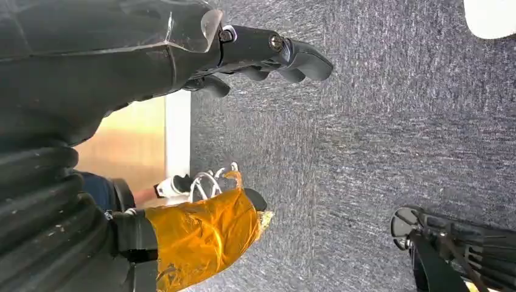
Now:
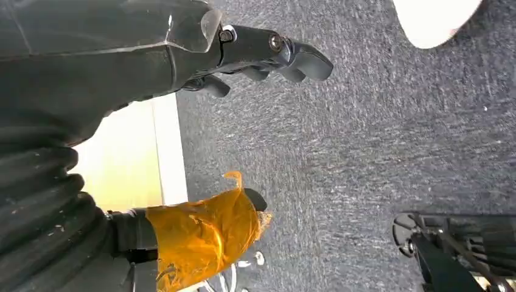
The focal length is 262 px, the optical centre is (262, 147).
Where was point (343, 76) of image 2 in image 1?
[378, 52]
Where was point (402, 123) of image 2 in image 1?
[431, 116]
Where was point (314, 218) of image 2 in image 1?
[314, 192]
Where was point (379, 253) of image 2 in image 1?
[372, 239]
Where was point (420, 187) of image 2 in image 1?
[431, 186]
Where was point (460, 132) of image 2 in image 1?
[493, 139]
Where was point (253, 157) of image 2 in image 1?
[263, 119]
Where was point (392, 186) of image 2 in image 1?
[402, 178]
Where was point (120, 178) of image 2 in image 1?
[124, 116]
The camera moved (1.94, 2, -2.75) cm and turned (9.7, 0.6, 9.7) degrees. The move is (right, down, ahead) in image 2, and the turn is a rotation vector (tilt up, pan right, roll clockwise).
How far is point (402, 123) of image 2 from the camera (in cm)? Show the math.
Same point in image 1: (431, 116)
Lens distortion: small
Corrected for the turn = (431, 116) rotated by (-9.7, -0.6, -9.7) degrees = (421, 133)
Parallax in x = 421 - 402 = 19 px
Pixels from centre = 421 - 262 = 159 px
Depth = (focal length * move right - pixels from centre * move ahead) / parallax = (262 * 1.94 - 159 * (-2.75)) / 19 = (508.28 - (-437.25)) / 19 = 945.53 / 19 = 49.8 cm
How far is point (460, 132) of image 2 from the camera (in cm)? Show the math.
Same point in image 1: (493, 139)
Lens distortion: small
Corrected for the turn = (493, 139) rotated by (-9.7, -0.6, -9.7) degrees = (487, 145)
Parallax in x = 487 - 460 = 27 px
Pixels from centre = 487 - 262 = 225 px
Depth = (focal length * move right - pixels from centre * move ahead) / parallax = (262 * 1.94 - 225 * (-2.75)) / 27 = (508.28 - (-618.75)) / 27 = 1127.03 / 27 = 41.7 cm
